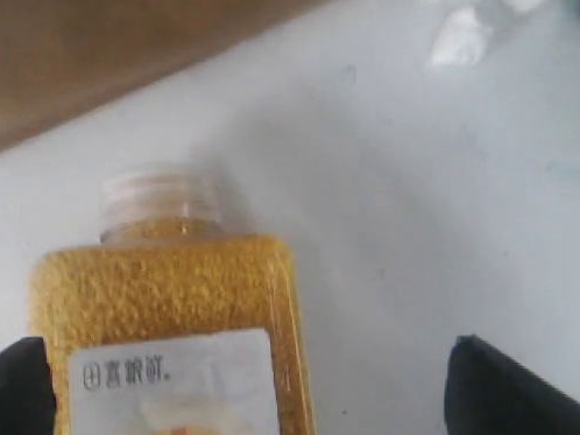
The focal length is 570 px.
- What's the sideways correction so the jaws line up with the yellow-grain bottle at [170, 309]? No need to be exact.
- Left by 2 cm.
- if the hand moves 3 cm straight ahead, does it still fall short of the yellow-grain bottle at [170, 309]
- Yes.
